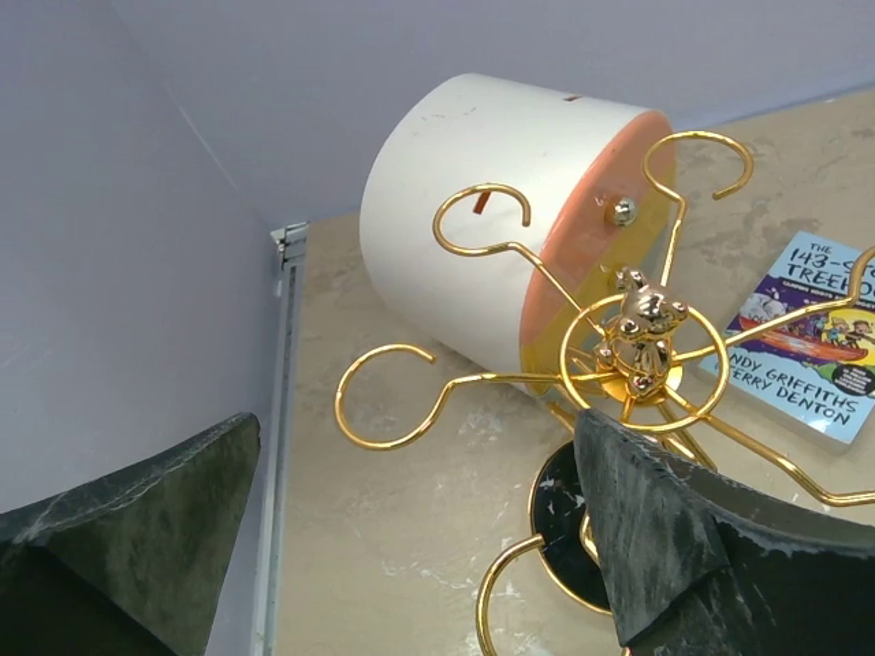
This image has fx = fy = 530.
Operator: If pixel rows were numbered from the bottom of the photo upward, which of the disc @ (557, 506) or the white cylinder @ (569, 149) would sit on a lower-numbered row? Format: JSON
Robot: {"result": "the disc"}
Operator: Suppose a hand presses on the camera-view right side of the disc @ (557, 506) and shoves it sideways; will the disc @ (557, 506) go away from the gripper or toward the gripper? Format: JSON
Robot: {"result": "toward the gripper"}
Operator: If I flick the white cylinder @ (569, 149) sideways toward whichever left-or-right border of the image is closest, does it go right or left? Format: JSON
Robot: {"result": "right"}
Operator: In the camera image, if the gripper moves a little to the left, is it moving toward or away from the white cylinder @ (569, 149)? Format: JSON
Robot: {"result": "away from"}
